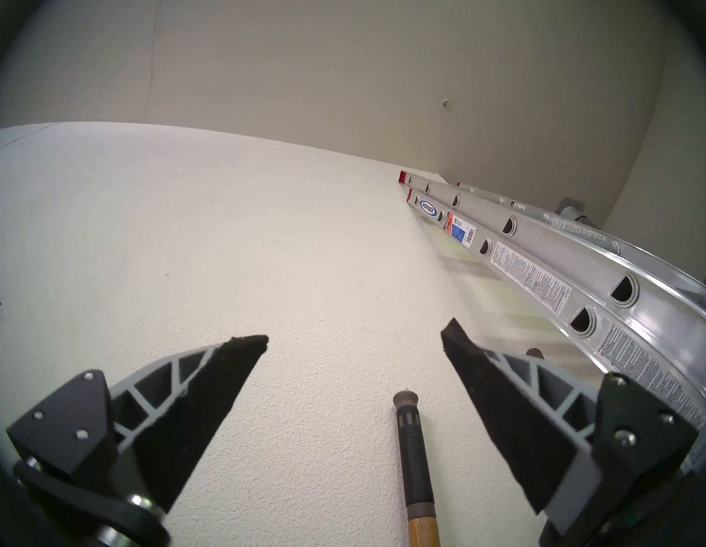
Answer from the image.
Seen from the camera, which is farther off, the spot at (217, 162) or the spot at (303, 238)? the spot at (217, 162)
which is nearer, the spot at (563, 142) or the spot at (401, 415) the spot at (401, 415)
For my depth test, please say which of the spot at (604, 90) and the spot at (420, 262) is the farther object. the spot at (604, 90)
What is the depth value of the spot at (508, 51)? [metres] ~1.47 metres
